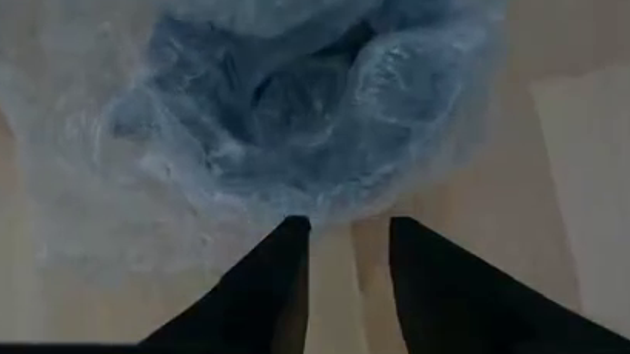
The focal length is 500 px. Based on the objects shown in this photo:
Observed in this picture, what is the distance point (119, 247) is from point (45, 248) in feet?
0.138

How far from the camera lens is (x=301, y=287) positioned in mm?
82

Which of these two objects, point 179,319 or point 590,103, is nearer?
point 179,319

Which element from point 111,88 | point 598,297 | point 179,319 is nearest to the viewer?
point 179,319

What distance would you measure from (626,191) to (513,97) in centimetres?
5.8

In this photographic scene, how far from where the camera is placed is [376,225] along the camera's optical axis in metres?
0.221

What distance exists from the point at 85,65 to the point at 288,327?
0.236 m

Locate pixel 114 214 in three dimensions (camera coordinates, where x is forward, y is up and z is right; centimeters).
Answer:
(24.5, -1.9, -10.0)

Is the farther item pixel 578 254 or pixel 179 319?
pixel 578 254

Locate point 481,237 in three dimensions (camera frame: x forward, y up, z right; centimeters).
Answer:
(21.2, -2.5, 6.9)

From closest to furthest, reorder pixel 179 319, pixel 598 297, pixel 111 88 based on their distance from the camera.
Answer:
pixel 179 319
pixel 598 297
pixel 111 88

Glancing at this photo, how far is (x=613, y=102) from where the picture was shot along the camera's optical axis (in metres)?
0.210

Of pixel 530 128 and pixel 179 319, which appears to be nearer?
pixel 179 319

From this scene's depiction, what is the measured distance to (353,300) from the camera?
217mm

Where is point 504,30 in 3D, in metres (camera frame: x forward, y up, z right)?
(0.224, 0.067, 0.085)

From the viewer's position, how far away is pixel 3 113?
26.9cm

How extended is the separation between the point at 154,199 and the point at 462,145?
14.5 cm

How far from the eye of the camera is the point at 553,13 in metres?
0.221

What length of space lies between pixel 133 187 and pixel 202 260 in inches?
1.98

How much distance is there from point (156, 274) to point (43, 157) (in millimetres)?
91

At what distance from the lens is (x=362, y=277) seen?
218 mm

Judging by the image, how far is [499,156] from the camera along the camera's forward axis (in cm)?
21.6

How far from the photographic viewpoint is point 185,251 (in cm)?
23.5
